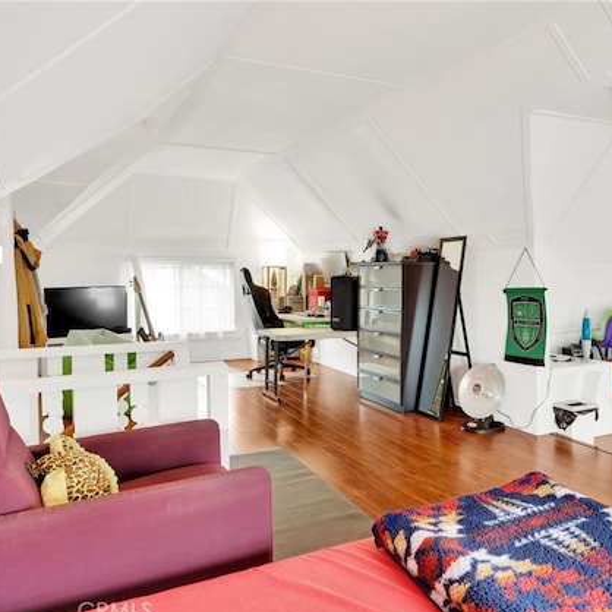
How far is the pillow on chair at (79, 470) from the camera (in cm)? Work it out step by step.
Opposite edges: (30, 470), (115, 471)
True span: about 29.5 cm
Span in the image = sqrt((115 - 30)^2 + (471 - 470)^2) = 85 px
Focal length: about 580 px
Distance = focal length * true span / span in the image = 580 * 29.5 / 85 = 201.3 cm
